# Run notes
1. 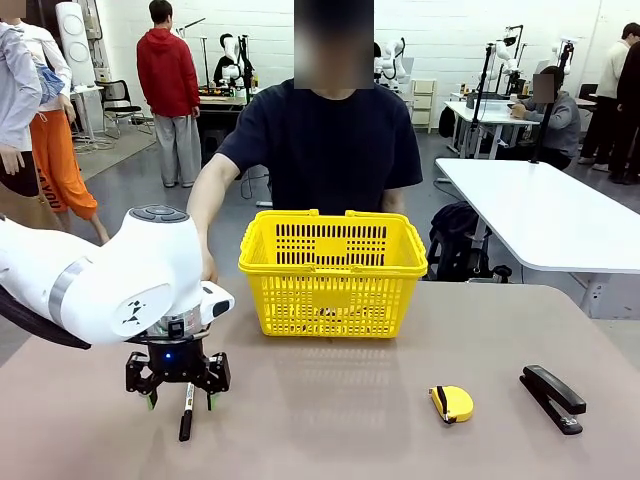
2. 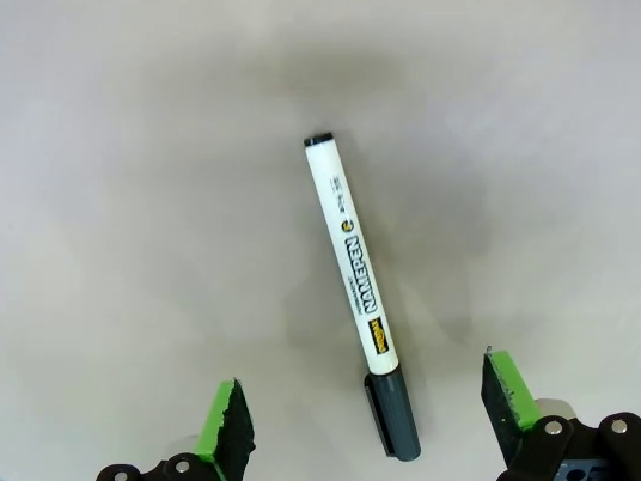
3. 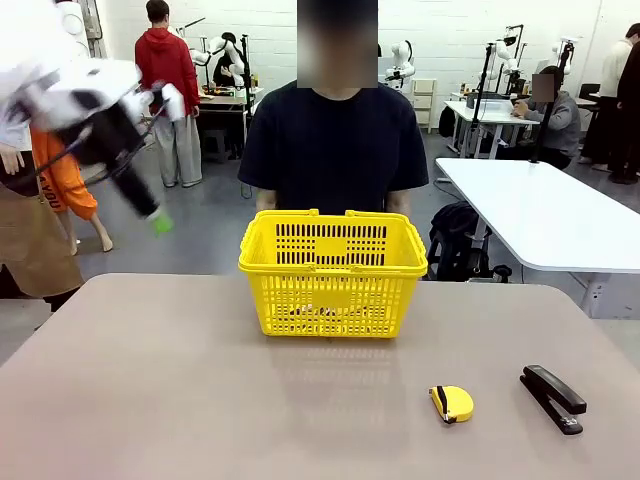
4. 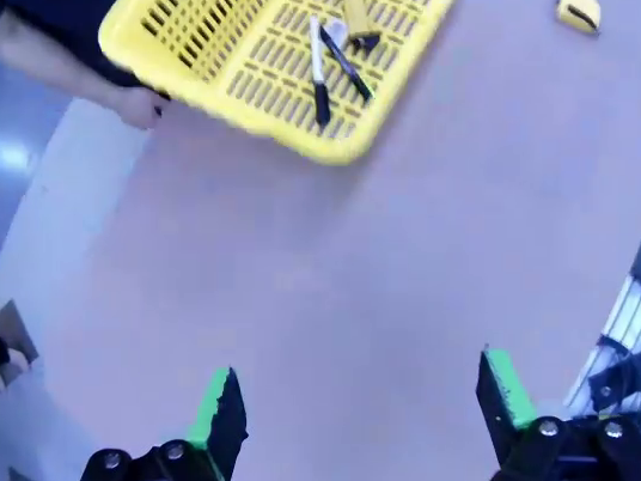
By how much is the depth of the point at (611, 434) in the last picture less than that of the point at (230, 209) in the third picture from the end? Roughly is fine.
3 in
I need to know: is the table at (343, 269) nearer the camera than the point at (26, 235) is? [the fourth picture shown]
yes
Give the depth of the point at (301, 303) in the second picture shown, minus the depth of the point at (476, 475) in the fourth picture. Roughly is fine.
-11 in
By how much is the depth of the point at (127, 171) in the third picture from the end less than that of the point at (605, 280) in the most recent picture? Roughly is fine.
11 in
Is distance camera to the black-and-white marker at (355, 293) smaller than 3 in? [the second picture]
no
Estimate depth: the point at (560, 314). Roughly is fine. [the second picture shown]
6 in
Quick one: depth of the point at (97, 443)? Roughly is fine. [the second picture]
8 in
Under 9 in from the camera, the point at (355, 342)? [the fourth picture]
no
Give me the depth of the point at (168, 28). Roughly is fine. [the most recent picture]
15 in
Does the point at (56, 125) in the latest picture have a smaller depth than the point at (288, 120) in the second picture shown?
no
